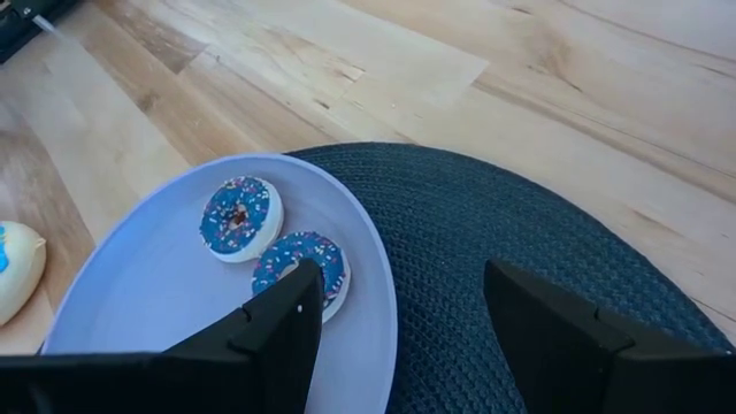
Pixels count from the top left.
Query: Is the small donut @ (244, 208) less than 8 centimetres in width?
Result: Yes
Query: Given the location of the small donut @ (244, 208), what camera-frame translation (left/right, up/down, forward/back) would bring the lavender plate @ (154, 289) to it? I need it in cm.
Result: Right: 5.9 centimetres / up: 4.7 centimetres / back: 1.7 centimetres
